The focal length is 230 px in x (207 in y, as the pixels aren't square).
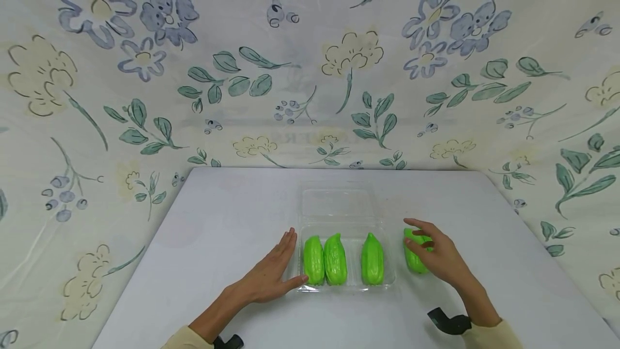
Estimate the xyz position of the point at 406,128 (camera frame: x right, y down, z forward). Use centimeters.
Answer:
(26.0, -14.7, 66.2)

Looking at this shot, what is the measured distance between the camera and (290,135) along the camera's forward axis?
0.668 meters

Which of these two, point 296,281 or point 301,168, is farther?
point 301,168

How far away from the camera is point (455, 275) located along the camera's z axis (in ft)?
1.244

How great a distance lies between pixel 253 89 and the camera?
54.6cm

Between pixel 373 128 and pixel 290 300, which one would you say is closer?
pixel 290 300

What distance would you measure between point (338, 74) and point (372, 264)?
18.65 inches

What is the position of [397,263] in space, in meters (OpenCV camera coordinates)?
(0.186, 0.226, 0.529)

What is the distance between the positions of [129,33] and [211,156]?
385 mm

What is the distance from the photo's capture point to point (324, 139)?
0.675m

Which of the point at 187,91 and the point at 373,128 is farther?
the point at 373,128

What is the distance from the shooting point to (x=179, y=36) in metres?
0.462

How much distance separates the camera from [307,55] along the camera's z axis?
0.496m

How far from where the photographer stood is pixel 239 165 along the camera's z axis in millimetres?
757

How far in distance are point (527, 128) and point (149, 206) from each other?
3.278 feet

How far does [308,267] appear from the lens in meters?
0.486

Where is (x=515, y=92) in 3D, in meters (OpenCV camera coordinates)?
(0.469, -0.216, 0.544)

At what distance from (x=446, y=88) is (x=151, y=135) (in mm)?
740

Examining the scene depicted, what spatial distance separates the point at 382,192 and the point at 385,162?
0.402 feet

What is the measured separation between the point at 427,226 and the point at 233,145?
0.569 m

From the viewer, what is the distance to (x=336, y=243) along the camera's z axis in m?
0.529

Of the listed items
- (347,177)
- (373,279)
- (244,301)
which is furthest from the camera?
(347,177)

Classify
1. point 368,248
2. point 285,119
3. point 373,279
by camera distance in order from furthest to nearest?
point 285,119 → point 368,248 → point 373,279
